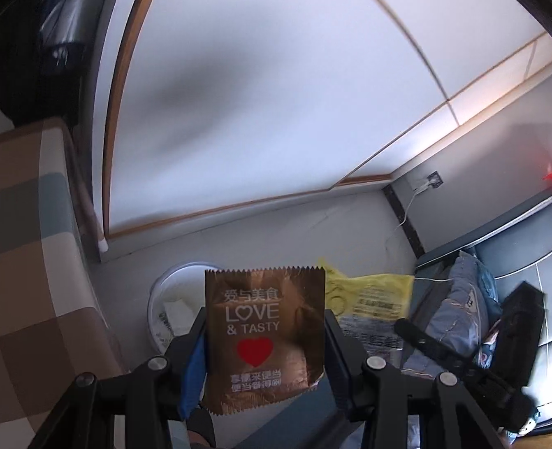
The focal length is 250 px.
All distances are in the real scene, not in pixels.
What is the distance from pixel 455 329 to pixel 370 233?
0.701m

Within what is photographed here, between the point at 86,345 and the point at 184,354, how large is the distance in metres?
0.109

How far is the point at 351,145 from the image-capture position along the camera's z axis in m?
0.609

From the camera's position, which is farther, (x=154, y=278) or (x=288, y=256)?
(x=288, y=256)

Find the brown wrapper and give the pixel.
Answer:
(264,340)

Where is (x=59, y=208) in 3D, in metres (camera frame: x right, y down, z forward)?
(-0.170, -0.019, 0.147)

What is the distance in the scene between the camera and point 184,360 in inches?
2.84

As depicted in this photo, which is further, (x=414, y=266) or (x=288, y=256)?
(x=414, y=266)

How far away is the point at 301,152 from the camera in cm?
51.8

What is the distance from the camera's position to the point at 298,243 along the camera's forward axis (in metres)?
0.888

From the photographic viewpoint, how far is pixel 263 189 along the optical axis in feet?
2.067

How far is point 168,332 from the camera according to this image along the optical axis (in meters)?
0.482

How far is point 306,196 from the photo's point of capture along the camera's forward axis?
0.899 metres

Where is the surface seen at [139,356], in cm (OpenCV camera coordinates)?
(-30.7, 28.9, 45.3)

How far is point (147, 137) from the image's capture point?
259 mm

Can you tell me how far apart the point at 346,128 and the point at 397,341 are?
0.428 m

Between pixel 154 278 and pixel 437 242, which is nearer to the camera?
pixel 154 278

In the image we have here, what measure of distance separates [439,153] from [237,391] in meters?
1.582
